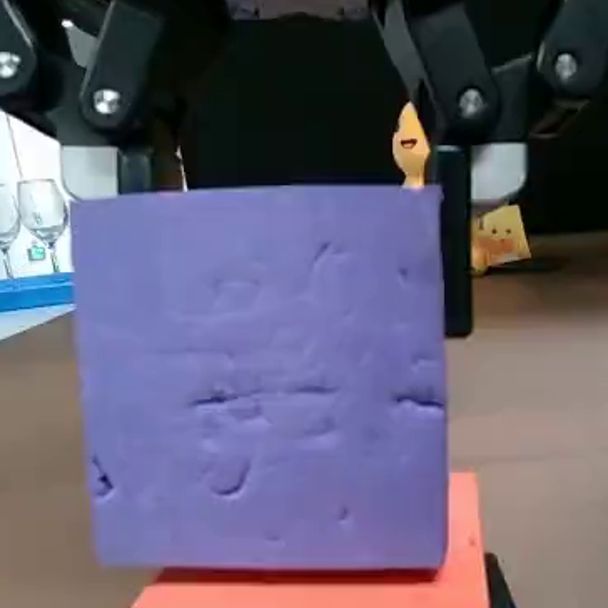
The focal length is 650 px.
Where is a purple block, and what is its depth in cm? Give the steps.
Pixel: (259, 326)
Endpoints: (255, 190), (267, 569)
Size in pixels = √((267 - 255)² + (569 - 190)²) = 379 px
Real size ≈ 5.6 cm
Distance from the camera = focal length × real size / size in pixels = 650 × 5.6 / 379 = 9.6 cm
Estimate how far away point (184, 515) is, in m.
0.10
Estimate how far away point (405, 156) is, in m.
0.84
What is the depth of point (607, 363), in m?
0.43
